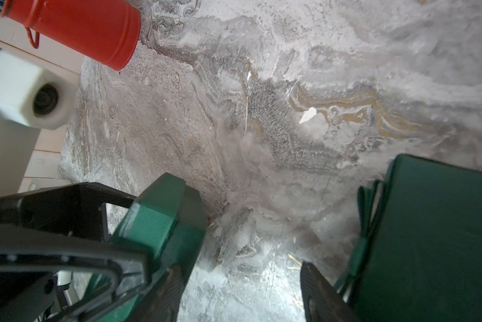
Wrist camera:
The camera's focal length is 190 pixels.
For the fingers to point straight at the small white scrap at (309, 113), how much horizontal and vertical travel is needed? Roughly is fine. 4 cm to the right, 6 cm up.
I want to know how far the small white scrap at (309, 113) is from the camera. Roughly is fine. 13 cm.
